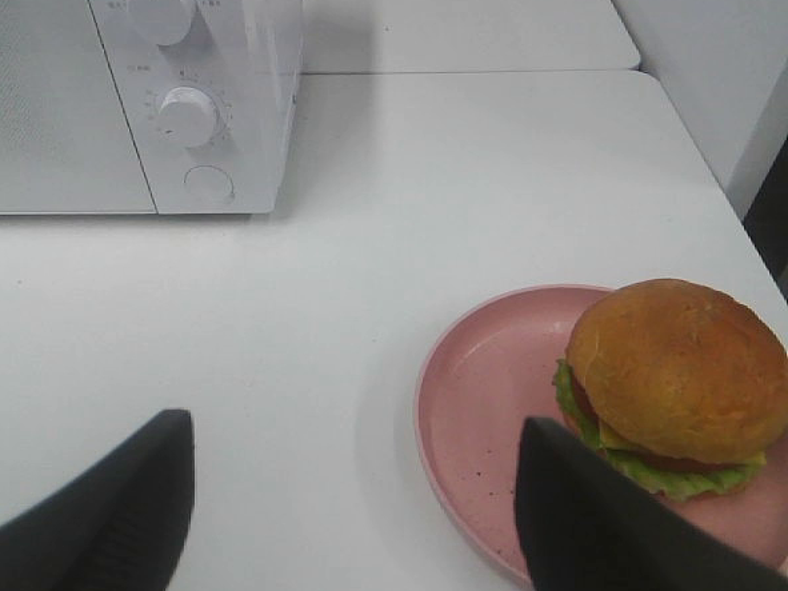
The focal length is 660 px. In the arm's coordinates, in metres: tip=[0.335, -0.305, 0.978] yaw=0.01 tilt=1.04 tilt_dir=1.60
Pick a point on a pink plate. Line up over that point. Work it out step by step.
Pink plate: at (482, 406)
Going straight down, the gripper lands: below the image
Offset right in the image ≈ 0.074 m
Offset up in the image ≈ 0.144 m
Image right, in the arm's axes = (cos(yaw), sin(yaw)) = (cos(0.01), sin(0.01)) = (1.000, 0.010)
Image up, in the arm's axes = (-sin(yaw), cos(yaw)) = (-0.010, 1.000)
Move = offset right × image right + offset up × image up = 0.074 × (1.000, 0.010) + 0.144 × (-0.010, 1.000) = (0.073, 0.145) m
Goal = tip + move = (0.335, -0.305) + (0.073, 0.145) = (0.408, -0.160) m
Distance to move = √(0.073² + 0.145²) = 0.162 m
Already lined up (within 0.02 m)? 0.162 ≥ 0.02, so no
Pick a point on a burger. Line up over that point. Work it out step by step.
Burger: at (675, 370)
Going straight down, the gripper lands: below the image
Offset right in the image ≈ 0.148 m
Offset up in the image ≈ 0.113 m
Image right, in the arm's axes = (cos(yaw), sin(yaw)) = (cos(0.01), sin(0.01)) = (1.000, 0.010)
Image up, in the arm's axes = (-sin(yaw), cos(yaw)) = (-0.010, 1.000)
Move = offset right × image right + offset up × image up = 0.148 × (1.000, 0.010) + 0.113 × (-0.010, 1.000) = (0.147, 0.114) m
Goal = tip + move = (0.335, -0.305) + (0.147, 0.114) = (0.482, -0.191) m
Distance to move = √(0.147² + 0.114²) = 0.186 m
Already lined up (within 0.02 m)? 0.186 ≥ 0.02, so no
